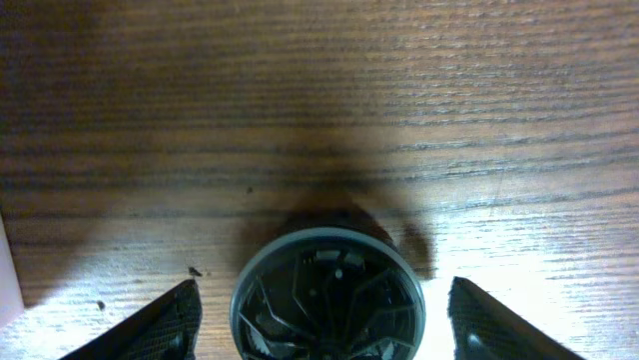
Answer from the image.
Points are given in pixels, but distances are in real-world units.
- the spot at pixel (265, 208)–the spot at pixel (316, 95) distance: 4 cm
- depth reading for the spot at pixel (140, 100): 10 cm
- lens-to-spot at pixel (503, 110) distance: 10 cm
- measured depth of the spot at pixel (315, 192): 10 cm
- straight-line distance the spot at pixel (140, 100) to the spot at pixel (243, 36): 4 cm
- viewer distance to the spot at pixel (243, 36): 10 cm
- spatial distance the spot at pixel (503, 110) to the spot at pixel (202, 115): 9 cm
